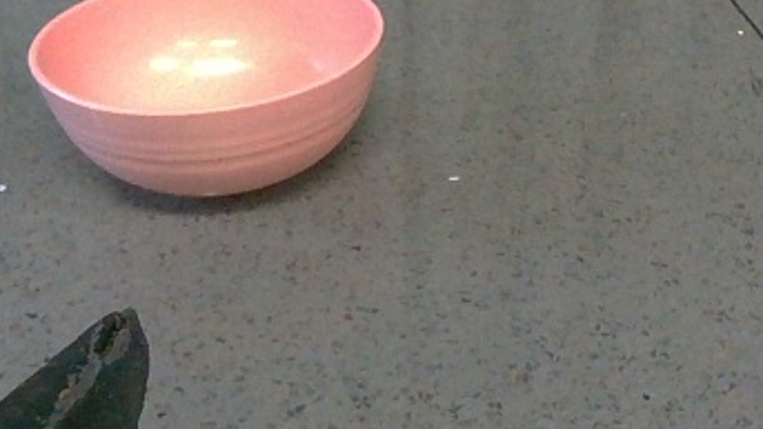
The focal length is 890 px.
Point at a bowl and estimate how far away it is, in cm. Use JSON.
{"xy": [210, 81], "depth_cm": 40.9}
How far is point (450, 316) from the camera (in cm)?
28.2
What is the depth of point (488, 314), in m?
0.283
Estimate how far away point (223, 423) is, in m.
0.245
